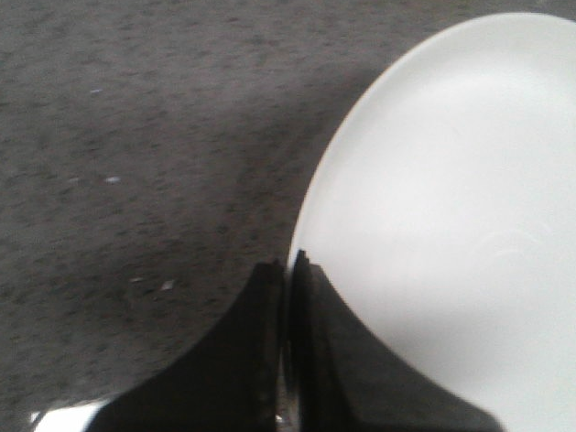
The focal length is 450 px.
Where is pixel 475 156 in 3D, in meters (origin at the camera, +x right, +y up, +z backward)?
(0.066, 0.021, -0.157)

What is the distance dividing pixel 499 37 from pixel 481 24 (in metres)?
0.010

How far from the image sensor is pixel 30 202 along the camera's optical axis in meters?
0.199

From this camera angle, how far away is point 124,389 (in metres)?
0.195

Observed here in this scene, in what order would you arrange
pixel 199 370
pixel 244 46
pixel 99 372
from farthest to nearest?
pixel 244 46
pixel 99 372
pixel 199 370

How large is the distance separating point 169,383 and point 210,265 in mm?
144

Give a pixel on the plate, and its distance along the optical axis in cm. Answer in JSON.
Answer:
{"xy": [455, 206], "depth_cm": 15.6}

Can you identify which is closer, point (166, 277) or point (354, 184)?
point (354, 184)

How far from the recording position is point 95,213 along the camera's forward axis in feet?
0.667

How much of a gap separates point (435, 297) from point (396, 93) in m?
0.070

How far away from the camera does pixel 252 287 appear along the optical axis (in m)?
0.107

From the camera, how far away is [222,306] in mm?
209

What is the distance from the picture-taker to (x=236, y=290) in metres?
0.211

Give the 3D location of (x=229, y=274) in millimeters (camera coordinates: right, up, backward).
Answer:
(-27, -27, -211)

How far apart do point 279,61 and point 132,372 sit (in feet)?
0.542

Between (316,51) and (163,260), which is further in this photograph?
(316,51)

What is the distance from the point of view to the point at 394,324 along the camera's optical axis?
0.151 meters

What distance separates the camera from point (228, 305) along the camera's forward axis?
0.687 feet
